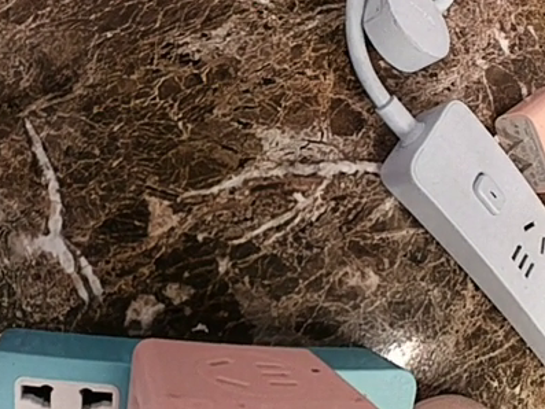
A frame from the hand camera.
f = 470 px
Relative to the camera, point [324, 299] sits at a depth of 18.8 cm.
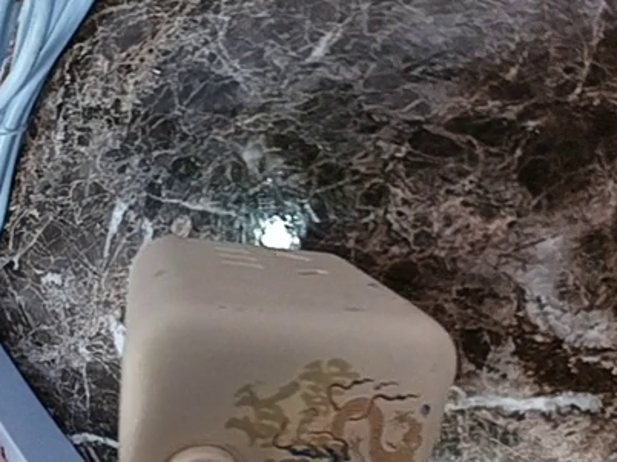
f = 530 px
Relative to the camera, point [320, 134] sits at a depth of 14.2 cm.
